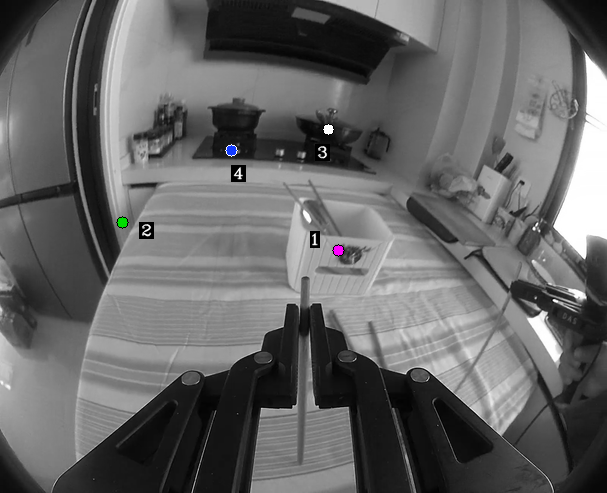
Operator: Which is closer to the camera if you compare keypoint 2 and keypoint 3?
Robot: Keypoint 2.
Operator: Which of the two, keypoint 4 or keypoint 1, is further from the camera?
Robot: Keypoint 4.
